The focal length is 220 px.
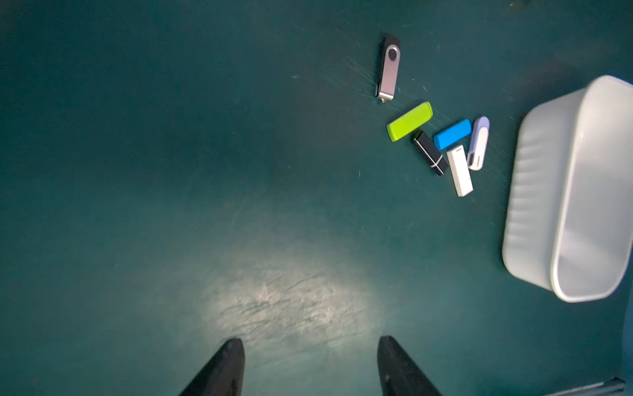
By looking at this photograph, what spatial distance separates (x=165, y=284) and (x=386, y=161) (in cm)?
23.8

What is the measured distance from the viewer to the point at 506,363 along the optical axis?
342mm

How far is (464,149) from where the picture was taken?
270mm

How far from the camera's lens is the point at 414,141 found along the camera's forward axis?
0.796 ft

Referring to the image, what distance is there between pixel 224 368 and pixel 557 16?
496mm

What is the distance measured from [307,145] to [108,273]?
19.2cm

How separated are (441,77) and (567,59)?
0.718 ft

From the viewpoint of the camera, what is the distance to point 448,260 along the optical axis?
0.283 meters

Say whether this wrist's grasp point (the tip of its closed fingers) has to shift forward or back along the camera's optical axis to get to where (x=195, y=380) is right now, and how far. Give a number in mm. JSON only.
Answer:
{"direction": "back", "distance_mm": 28}

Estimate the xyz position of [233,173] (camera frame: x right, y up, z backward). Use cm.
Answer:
(-7.1, 2.6, -19.6)

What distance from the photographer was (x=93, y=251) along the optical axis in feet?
0.563

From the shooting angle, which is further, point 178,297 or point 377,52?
point 377,52

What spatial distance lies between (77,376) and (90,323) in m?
0.043

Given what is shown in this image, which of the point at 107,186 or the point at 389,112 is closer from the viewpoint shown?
the point at 107,186

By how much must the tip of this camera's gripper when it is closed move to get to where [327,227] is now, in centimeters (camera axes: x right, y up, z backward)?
(1.4, 2.9, -13.3)

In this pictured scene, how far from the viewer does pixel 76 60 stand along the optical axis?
15.7cm

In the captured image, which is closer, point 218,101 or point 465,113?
point 218,101

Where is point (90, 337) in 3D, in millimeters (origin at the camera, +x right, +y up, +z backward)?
(-180, -99, -177)

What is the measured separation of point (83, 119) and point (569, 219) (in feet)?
1.972

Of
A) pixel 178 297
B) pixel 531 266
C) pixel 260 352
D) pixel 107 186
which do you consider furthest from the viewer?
pixel 531 266

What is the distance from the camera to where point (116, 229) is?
0.573 ft

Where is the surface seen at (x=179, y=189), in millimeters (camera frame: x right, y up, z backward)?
(-112, 12, -185)

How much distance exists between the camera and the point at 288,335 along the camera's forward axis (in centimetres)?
22.8

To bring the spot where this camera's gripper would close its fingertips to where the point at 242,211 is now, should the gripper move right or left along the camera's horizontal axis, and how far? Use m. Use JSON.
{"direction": "left", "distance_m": 0.065}

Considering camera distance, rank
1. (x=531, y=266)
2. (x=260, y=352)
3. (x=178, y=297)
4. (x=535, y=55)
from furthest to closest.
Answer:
(x=535, y=55) > (x=531, y=266) > (x=260, y=352) > (x=178, y=297)

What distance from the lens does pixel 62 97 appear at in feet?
0.513

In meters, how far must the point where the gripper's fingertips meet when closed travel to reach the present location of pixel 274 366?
0.173
